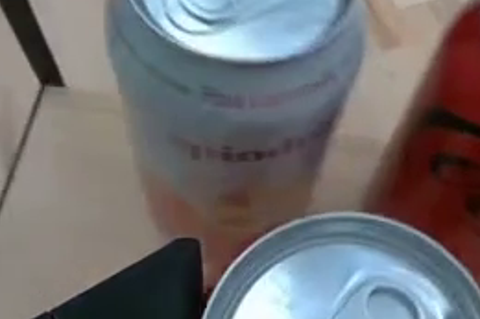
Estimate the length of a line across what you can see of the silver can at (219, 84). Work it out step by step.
Real size ≈ 6.1 cm
Edges: (124, 107), (365, 49)
Apparent size = √((365 − 124)² + (107 − 49)²) = 248 px
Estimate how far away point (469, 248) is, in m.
0.18
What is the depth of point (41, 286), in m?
0.21
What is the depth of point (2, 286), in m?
0.21
